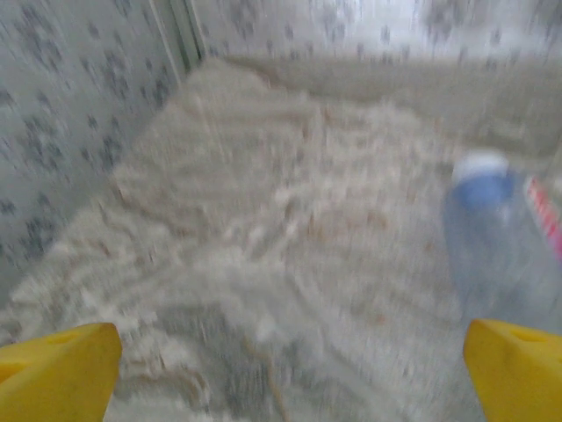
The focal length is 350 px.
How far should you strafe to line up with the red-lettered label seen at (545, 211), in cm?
13 cm right.
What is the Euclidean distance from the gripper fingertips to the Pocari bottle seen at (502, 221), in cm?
Approximately 14 cm.
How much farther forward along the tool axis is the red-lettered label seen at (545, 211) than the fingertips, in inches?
Approximately 4 in.
